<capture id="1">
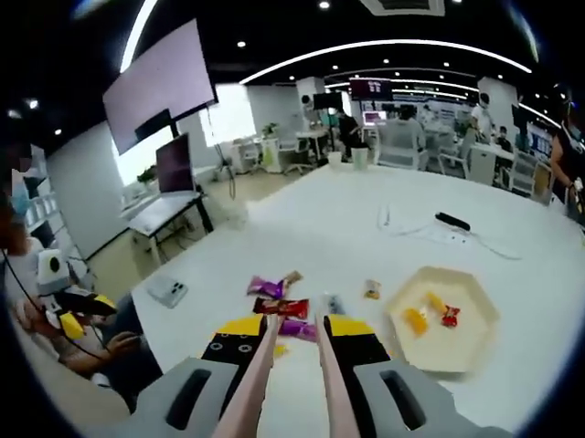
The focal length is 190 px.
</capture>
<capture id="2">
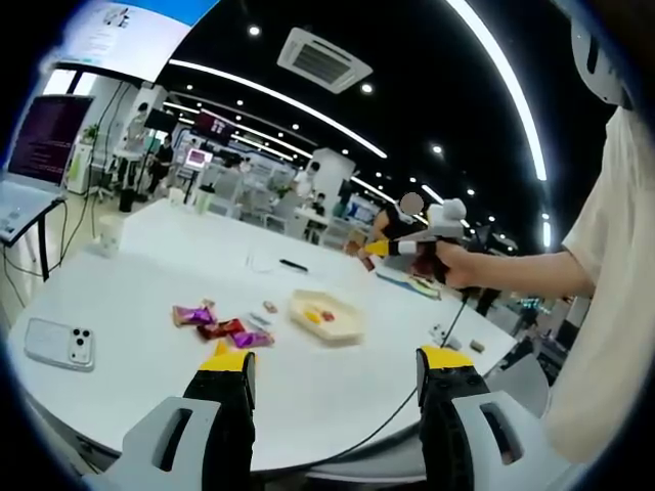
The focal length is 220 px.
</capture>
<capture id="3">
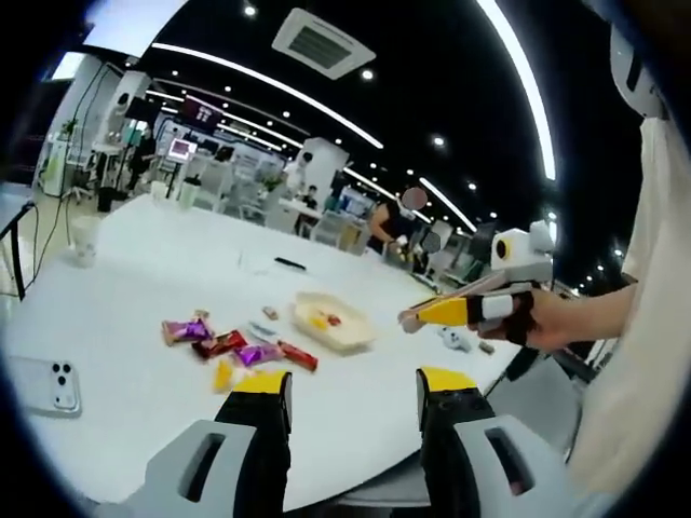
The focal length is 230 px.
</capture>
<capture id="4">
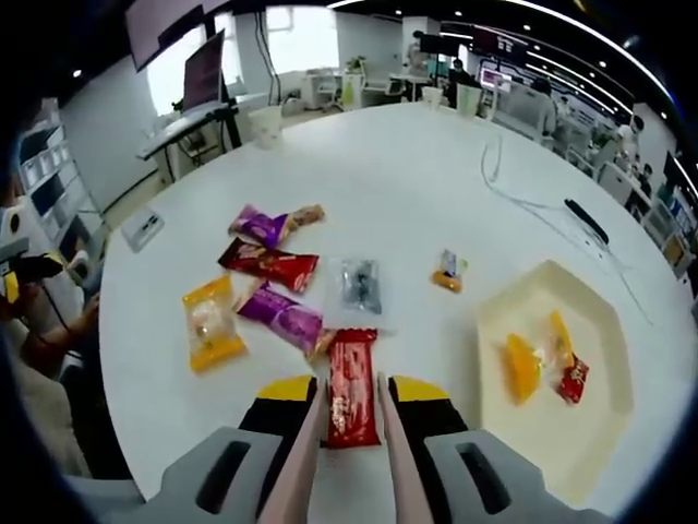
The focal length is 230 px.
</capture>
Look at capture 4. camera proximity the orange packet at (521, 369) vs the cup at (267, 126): orange packet
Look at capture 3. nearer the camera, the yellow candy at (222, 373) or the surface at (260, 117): yellow candy at (222, 373)
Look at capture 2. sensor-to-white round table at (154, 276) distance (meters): 0.36
